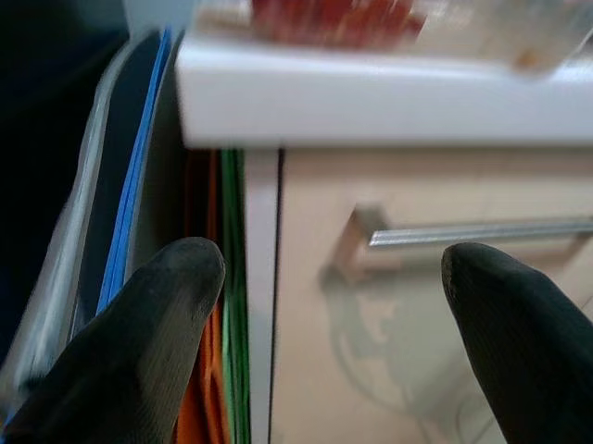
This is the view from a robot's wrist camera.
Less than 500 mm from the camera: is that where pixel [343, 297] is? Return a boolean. true
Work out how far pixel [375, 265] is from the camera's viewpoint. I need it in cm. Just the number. 25.8
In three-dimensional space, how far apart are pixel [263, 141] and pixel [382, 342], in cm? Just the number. 22.1
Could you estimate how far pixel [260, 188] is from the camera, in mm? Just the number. 207
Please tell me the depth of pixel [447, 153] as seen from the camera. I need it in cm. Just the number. 20.5
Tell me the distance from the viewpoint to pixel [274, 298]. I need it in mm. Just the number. 266
